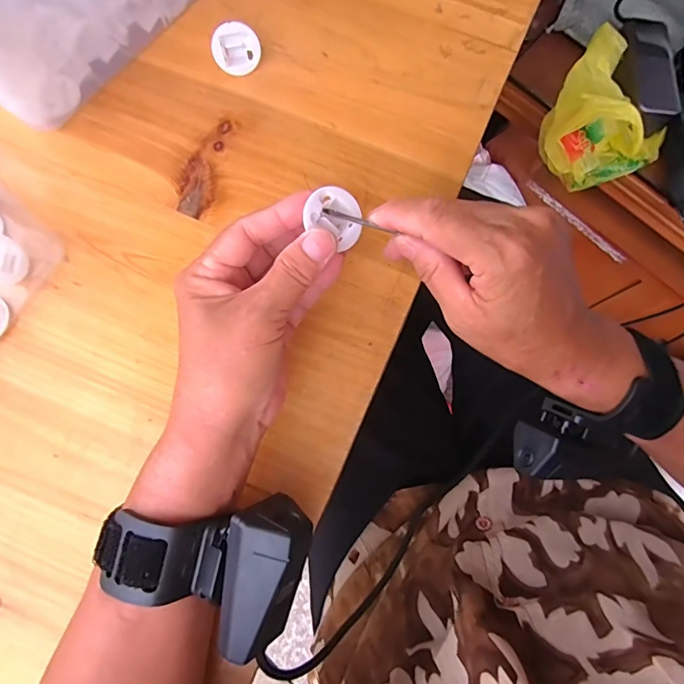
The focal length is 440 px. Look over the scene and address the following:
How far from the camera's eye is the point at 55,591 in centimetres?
25.9

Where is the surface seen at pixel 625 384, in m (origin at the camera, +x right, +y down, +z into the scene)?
(0.150, 0.022, 0.234)

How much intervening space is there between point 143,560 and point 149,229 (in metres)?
0.211

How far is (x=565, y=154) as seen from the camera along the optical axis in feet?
1.698

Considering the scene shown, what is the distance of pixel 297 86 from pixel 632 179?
18.69 inches

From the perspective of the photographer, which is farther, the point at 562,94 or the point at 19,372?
the point at 562,94

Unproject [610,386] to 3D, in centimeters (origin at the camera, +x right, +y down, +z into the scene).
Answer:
(14.2, 2.4, 23.5)

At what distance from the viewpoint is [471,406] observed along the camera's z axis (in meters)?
0.501

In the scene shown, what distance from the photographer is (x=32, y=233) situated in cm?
30.0

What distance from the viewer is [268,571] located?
193 mm

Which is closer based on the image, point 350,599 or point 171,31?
point 171,31

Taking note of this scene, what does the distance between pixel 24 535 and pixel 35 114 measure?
0.274 m

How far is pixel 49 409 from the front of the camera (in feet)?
0.917

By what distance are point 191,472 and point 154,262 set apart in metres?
0.161

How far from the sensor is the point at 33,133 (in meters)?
0.318

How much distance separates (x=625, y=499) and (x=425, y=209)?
1.020 feet

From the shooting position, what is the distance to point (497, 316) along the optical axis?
221 mm

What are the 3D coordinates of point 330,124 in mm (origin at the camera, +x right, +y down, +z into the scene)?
(-9, -156, 320)

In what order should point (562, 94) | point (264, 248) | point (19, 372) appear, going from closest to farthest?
1. point (264, 248)
2. point (19, 372)
3. point (562, 94)

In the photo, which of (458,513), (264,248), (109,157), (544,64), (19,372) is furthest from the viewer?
(544,64)

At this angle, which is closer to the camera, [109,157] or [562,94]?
[109,157]

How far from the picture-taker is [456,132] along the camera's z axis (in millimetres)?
318

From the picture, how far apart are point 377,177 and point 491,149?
0.498 metres
